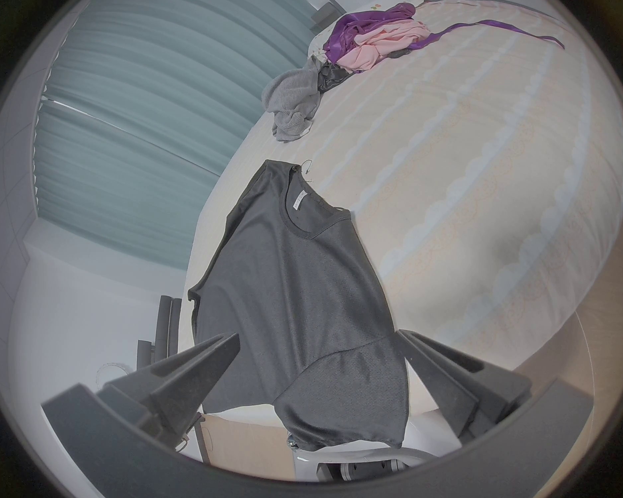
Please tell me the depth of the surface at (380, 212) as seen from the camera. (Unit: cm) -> about 16.6 cm
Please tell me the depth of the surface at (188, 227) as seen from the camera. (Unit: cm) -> about 178.6 cm
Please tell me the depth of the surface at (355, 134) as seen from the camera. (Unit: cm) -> about 23.0 cm
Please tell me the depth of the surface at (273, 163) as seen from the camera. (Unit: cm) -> about 36.3 cm
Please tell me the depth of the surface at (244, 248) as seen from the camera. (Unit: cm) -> about 35.8 cm
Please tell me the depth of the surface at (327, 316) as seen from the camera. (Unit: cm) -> about 16.5 cm
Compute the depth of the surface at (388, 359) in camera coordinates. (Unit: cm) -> about 11.4 cm
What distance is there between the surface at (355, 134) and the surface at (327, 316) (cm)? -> about 25.7 cm
